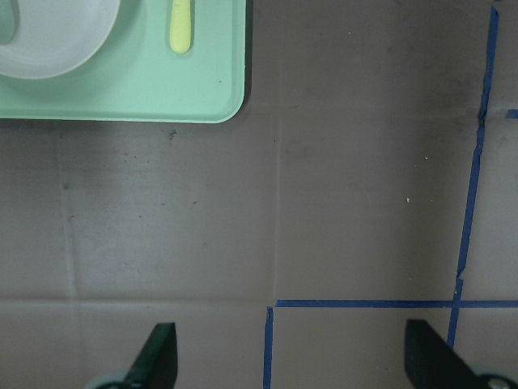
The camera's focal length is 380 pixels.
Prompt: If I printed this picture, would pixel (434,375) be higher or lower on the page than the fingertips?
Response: lower

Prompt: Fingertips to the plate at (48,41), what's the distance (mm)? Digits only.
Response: 404

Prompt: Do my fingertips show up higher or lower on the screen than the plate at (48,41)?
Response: lower

